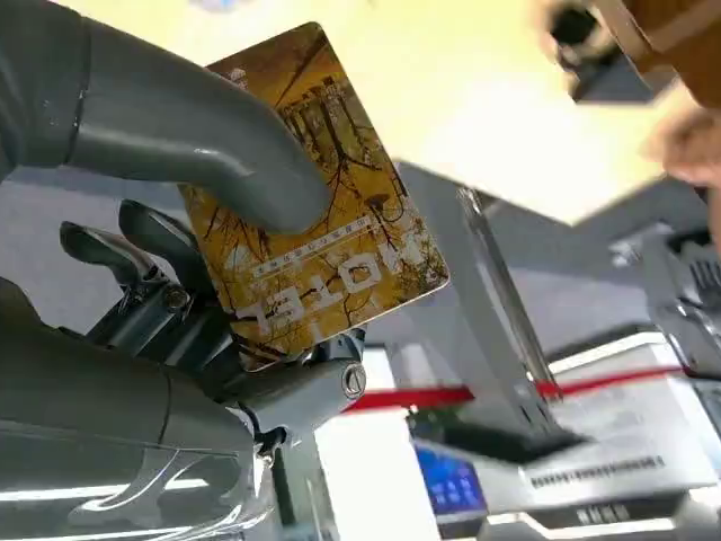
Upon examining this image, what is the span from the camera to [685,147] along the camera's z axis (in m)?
0.450

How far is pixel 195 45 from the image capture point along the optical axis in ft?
0.728

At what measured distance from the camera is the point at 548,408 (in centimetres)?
142.7

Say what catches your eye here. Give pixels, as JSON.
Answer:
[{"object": "gold card", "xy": [339, 241]}, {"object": "pale tabletop", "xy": [473, 102]}]

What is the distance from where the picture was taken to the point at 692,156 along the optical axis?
0.446 metres

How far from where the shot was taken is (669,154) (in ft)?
1.550

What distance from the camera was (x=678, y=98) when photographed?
40.5 cm

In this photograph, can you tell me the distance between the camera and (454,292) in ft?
4.828

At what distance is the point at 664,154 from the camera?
485mm
